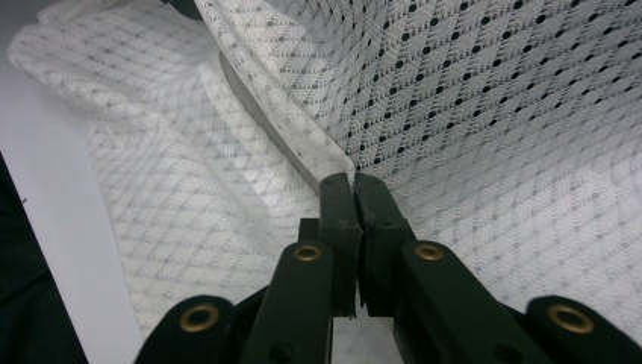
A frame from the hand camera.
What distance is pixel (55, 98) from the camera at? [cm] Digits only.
15.1
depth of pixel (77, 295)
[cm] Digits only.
12.4
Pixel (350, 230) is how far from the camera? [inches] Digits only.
3.1
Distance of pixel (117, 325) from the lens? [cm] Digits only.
11.9
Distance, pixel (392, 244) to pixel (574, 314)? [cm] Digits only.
3.6
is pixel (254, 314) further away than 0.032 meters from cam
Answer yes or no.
yes
